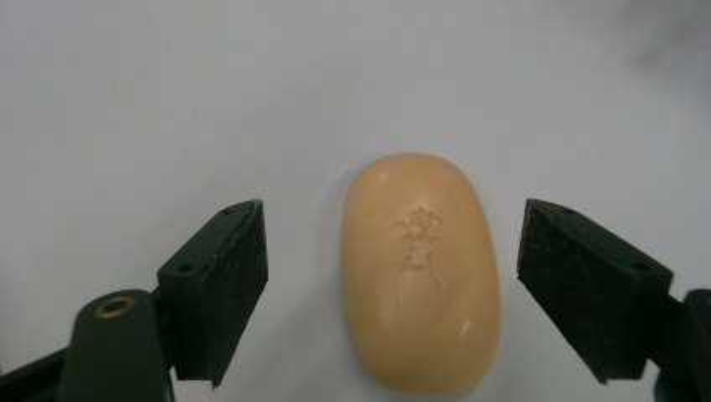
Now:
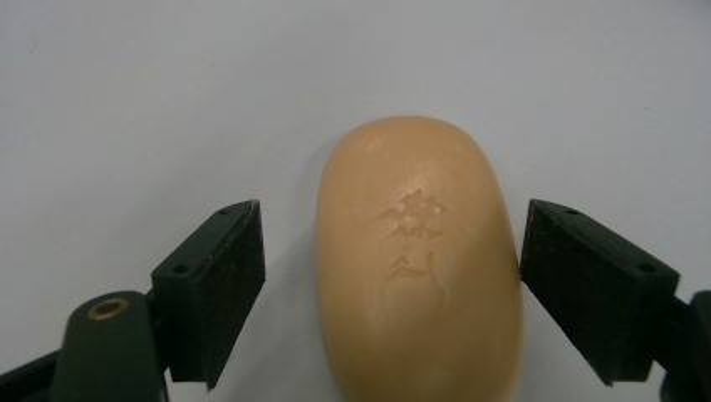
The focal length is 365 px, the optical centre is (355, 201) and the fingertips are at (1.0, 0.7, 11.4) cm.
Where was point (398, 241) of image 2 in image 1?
[406, 244]
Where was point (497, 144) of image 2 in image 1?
[481, 177]
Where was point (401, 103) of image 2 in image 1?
[406, 142]
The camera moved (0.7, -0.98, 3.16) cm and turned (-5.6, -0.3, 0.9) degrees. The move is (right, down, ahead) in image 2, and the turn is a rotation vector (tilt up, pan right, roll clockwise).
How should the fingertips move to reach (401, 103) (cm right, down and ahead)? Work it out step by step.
Match in image 1: (406, 142)
Lens distortion: small
Corrected for the turn = (406, 142) rotated by (5.6, 0.3, -0.9) degrees = (408, 104)
Disparity in x = 408 − 401 = 7 px, too small to triangulate
Depth by eye ≈ 14.2 cm
Right of the camera = (x − centre x) × depth ÷ focal length = (401 − 355) × 14.2 ÷ 365 = 1.8 cm
Down from the camera = (y − centre y) × depth ÷ focal length = (103 − 201) × 14.2 ÷ 365 = -3.8 cm
From the fingertips = (right, down, depth) − fingertips = (1.8, -3.8, 14.2) − (1.0, 0.7, 11.4) = (0.8, -4.5, 2.8) cm
Between the fingers? no
